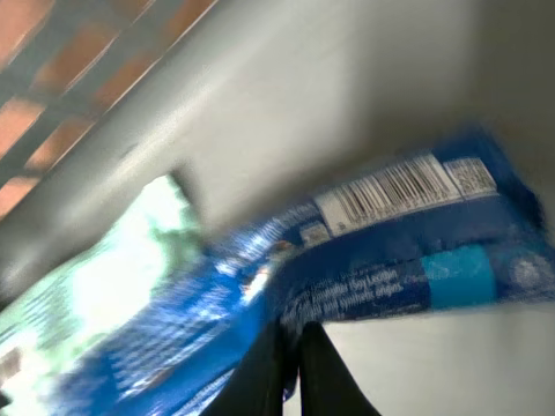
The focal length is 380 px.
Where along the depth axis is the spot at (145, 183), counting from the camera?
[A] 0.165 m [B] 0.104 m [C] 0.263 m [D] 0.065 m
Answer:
A
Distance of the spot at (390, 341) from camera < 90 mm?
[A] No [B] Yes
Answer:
A
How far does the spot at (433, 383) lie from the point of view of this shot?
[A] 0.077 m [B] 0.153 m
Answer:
B
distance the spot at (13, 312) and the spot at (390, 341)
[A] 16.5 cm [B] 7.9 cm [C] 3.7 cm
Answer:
A
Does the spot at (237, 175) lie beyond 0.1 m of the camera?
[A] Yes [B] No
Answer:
A
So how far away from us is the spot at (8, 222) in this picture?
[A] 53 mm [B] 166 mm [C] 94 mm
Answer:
B
